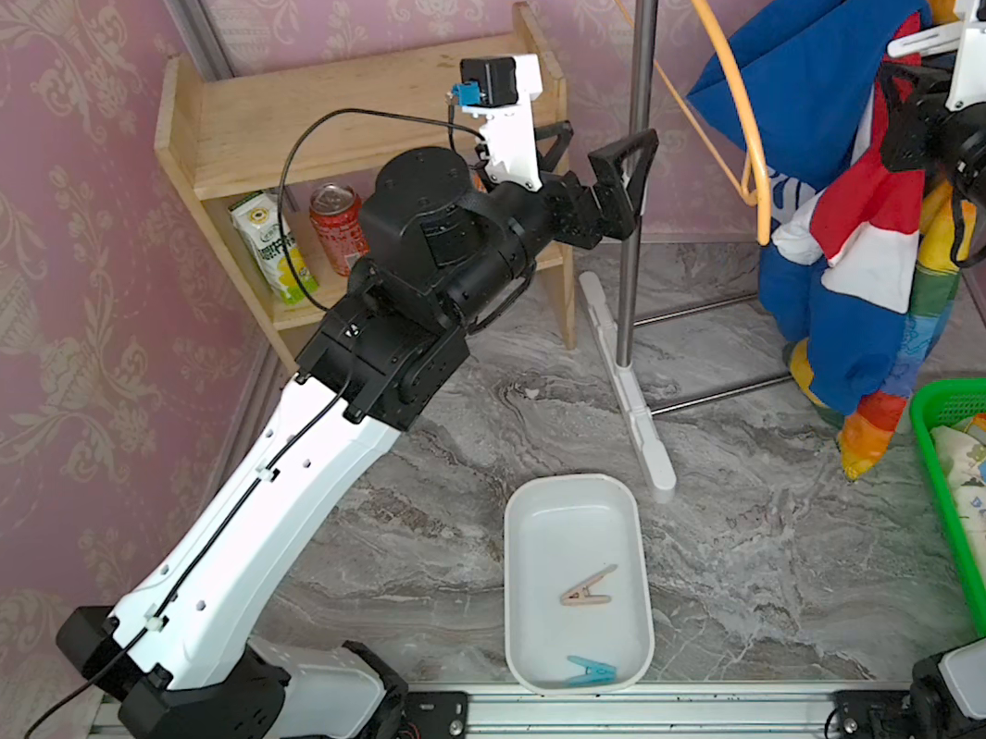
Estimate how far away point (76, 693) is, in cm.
37.5
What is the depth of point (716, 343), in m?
1.093
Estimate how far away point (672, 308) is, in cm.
108.0
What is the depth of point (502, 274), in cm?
47.7
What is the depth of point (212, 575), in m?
0.391
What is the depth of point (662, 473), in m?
0.907
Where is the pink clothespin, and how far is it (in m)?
(580, 595), 0.838 m
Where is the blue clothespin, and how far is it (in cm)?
(592, 673), 78.8 cm
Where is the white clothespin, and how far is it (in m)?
(530, 588), 0.852 m
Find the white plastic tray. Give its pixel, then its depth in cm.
(579, 580), 85.2 cm
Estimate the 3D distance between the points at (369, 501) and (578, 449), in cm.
28.9
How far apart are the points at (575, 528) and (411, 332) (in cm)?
54.1
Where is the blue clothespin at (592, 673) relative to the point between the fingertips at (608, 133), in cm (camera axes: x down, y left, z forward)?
56.4, 1.3, 22.6
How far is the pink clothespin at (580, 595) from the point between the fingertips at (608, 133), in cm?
56.7
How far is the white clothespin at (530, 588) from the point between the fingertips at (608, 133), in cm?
57.8
